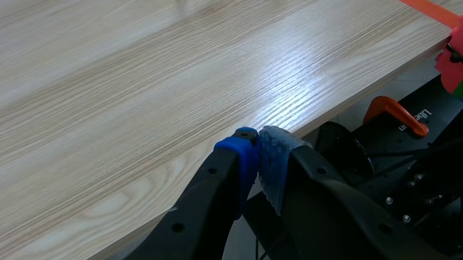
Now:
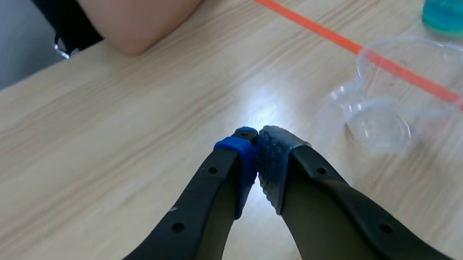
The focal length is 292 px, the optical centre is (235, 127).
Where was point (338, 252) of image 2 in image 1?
on the gripper
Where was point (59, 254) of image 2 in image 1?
[2, 40]
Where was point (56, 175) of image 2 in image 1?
[17, 4]
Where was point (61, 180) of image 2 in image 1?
[19, 6]
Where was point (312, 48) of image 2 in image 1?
out of view
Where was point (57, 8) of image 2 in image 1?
out of view
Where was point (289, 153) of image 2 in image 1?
on the gripper
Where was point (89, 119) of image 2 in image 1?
out of view
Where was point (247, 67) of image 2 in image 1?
out of view
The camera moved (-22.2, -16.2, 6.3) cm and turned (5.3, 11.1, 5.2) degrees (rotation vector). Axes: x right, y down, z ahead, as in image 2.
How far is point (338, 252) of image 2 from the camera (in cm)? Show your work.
Match in image 1: it moves with the camera, so can't triangulate
Depth ≈ 6.7 cm
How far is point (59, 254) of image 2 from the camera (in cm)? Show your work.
Match in image 1: (2, 40)
Lens distortion: small
With the camera's turn undone = (2, 40) rotated by (-5.3, -11.1, -5.2) degrees = (-109, 82)
Disparity in y = 82 - 254 = -172 px
Pixels from centre = 82 - 127 = -45 px
Depth = (focal length × move down - pixels from centre × move ahead) / disparity = (292 × (-16.2) - (-45) × 6.3) / (-172) = (-4730.4 - (-283.5)) / (-172) = -4446.9 / (-172) = 25.9 cm
